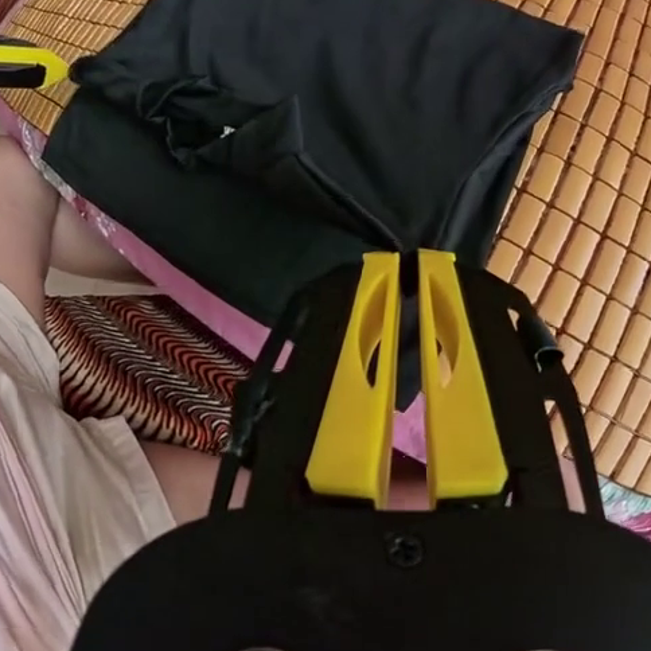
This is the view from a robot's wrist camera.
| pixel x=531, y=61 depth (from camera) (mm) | 280 |
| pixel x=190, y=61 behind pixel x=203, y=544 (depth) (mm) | 327 |
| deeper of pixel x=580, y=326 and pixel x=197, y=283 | pixel x=197, y=283 |
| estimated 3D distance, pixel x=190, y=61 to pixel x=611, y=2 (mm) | 545 |
